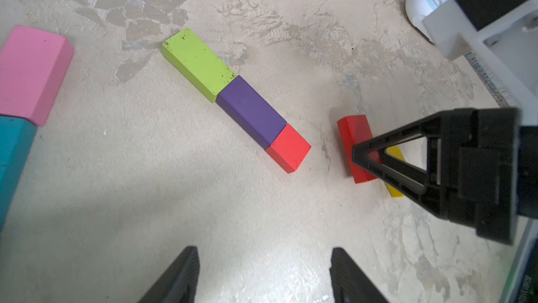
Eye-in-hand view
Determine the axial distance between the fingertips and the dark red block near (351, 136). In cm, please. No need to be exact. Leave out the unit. 13
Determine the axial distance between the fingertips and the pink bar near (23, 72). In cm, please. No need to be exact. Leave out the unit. 8
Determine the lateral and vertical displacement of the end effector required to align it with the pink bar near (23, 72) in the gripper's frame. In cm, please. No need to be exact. 16 to the left, 6 up
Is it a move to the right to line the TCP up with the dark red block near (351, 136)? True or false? true
